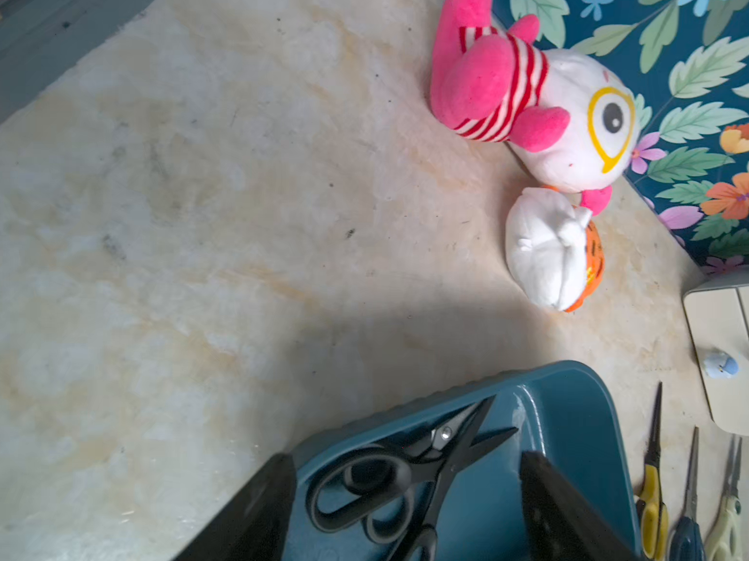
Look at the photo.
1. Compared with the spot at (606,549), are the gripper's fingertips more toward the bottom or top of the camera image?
top
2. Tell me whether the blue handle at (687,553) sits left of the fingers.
no
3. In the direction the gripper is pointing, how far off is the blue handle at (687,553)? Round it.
12 centimetres
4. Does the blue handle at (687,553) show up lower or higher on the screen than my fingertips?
lower
